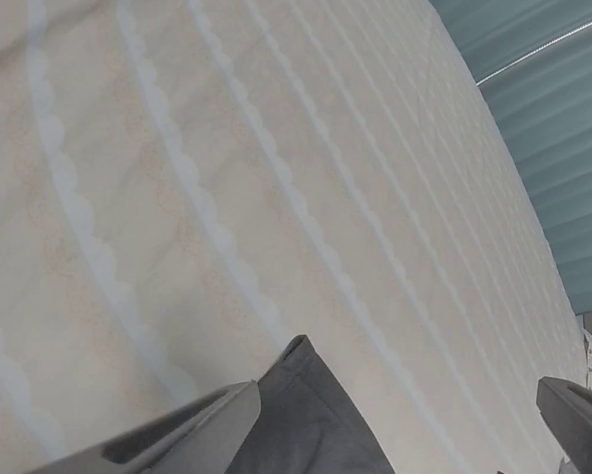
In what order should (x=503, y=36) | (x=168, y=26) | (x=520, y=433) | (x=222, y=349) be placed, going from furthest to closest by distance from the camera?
(x=503, y=36) → (x=520, y=433) → (x=168, y=26) → (x=222, y=349)

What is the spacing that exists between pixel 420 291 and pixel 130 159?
0.302 metres

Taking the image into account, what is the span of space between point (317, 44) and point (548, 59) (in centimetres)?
121.4

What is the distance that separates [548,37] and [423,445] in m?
1.479

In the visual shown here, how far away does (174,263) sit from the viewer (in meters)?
0.197

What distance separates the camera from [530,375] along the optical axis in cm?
44.2

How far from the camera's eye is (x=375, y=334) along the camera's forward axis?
0.267 m

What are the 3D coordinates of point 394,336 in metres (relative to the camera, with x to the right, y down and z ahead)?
(0.092, 0.099, 0.280)

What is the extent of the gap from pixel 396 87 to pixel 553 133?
106.6 cm

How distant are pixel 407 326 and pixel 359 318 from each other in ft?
0.226

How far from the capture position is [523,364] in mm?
435

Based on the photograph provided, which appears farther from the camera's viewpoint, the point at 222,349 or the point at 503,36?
the point at 503,36

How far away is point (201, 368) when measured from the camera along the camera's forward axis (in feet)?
0.605

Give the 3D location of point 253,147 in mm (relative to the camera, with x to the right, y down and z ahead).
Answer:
(-37, -73, 256)

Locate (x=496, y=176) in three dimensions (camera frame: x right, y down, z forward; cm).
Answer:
(50.0, -16.2, 65.2)

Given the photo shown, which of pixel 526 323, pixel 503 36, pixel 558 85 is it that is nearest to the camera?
pixel 526 323

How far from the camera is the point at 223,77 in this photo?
257mm

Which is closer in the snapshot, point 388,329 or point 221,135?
point 221,135

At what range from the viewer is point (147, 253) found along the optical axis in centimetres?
18.9

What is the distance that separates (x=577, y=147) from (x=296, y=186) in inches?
53.65

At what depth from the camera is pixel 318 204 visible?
0.913 ft

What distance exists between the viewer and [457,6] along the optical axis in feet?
3.413

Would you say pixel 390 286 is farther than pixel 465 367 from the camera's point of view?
No
